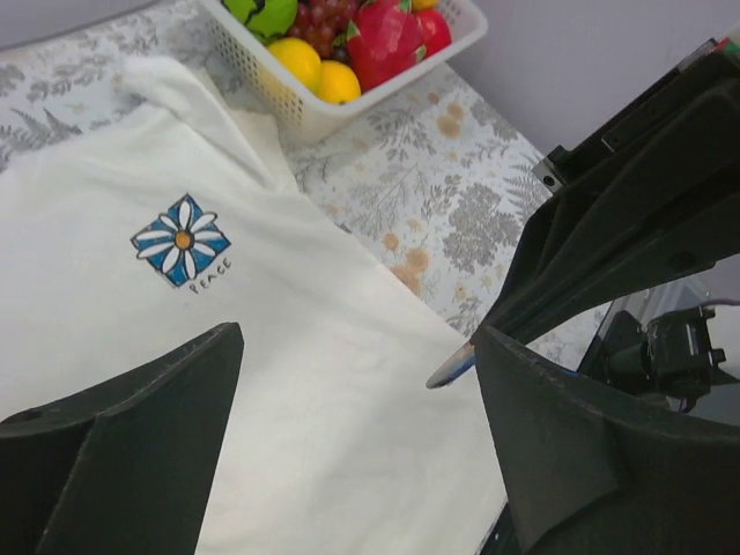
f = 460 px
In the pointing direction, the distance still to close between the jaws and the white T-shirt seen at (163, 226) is 9.8in.
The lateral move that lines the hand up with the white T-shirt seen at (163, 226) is 7.8in left.
